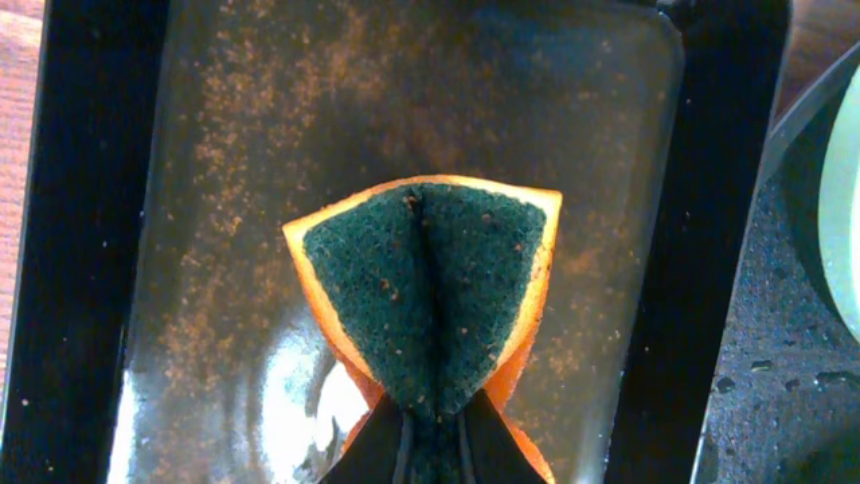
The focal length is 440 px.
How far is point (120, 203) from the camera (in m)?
0.132
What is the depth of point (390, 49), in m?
0.146
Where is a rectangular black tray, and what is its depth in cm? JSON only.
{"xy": [102, 75], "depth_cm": 11.8}
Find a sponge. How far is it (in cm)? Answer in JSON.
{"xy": [422, 256], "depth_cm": 8.6}
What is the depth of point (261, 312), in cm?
14.9
